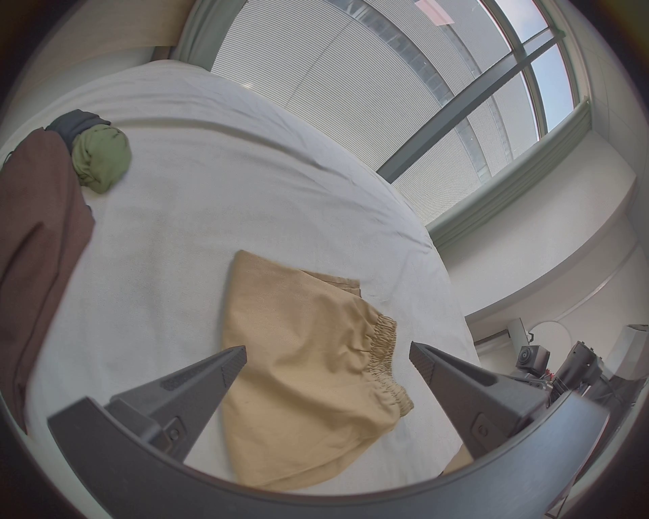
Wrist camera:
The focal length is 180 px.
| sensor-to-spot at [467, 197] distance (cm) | 126.2 |
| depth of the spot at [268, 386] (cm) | 12.9 |
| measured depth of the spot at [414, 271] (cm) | 56.7 |
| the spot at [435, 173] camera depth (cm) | 116.9 |
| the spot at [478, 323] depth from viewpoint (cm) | 166.7 |
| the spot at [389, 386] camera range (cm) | 19.7 |
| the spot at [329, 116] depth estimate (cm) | 91.0 |
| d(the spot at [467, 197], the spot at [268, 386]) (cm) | 188.5 |
